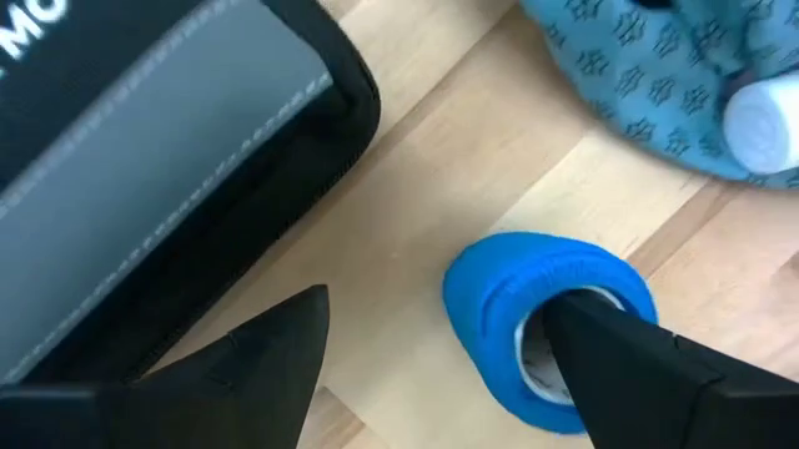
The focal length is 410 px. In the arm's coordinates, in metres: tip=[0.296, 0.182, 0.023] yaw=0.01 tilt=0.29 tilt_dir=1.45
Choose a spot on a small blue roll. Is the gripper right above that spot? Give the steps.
Small blue roll: pixel (492, 312)
Spot straight below the gripper: (428, 275)
Error right in the image ≈ 0.010 m
Error up in the image ≈ 0.000 m
Image right, in the arm's axes = (cos(yaw), sin(yaw)) = (cos(0.01), sin(0.01)) = (1.000, 0.010)
Image up, in the arm's axes = (-sin(yaw), cos(yaw)) = (-0.010, 1.000)
Move = error right × image right + error up × image up = 0.010 × (1.000, 0.010) + 0.000 × (-0.010, 1.000) = (0.010, 0.000) m
New position = tip + move = (0.296, 0.182) + (0.010, 0.000) = (0.306, 0.182) m
Length of the move = √(0.010² + 0.000²) = 0.010 m
Lined up (within 0.02 m)? 0.010 < 0.02, so yes
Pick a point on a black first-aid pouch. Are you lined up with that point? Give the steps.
Black first-aid pouch: pixel (162, 137)
Spot straight below the gripper: (428, 275)
Error right in the image ≈ -0.056 m
Error up in the image ≈ 0.039 m
Image right, in the arm's axes = (cos(yaw), sin(yaw)) = (cos(0.01), sin(0.01)) = (1.000, 0.010)
Image up, in the arm's axes = (-sin(yaw), cos(yaw)) = (-0.010, 1.000)
Move = error right × image right + error up × image up = -0.056 × (1.000, 0.010) + 0.039 × (-0.010, 1.000) = (-0.056, 0.038) m
New position = tip + move = (0.296, 0.182) + (-0.056, 0.038) = (0.240, 0.220) m
Length of the move = √((-0.056)² + 0.038²) = 0.068 m
Lined up (within 0.02 m)? 0.068 ≥ 0.02, so no
